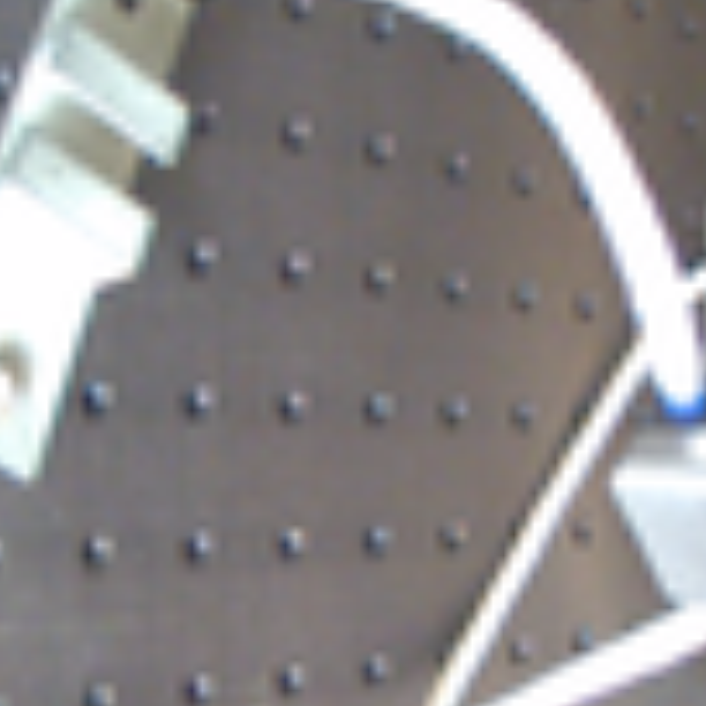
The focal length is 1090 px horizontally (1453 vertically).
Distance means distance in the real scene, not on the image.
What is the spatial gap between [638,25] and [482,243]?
0.09 meters

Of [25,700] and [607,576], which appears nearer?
[25,700]

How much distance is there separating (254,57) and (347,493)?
0.274ft

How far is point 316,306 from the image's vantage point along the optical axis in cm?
26.7

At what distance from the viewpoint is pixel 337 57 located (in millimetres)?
272

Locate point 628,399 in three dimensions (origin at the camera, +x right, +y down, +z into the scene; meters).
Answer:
(0.085, 0.010, 0.328)

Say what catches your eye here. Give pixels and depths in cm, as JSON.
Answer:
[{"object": "fixture", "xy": [46, 192], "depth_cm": 20.1}]

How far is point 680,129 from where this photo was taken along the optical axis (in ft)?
1.14

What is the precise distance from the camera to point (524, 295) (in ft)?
1.01

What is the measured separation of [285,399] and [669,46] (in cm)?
16.8

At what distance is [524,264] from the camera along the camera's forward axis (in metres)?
0.30

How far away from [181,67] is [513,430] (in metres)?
0.12

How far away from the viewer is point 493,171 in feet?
0.98

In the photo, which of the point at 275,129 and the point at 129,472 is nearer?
the point at 129,472

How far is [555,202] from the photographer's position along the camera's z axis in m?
0.31

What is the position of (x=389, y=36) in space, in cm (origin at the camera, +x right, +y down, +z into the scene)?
(0.9, -6.2, 28.2)

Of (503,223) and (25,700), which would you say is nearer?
(25,700)

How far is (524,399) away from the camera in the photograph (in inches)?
11.95
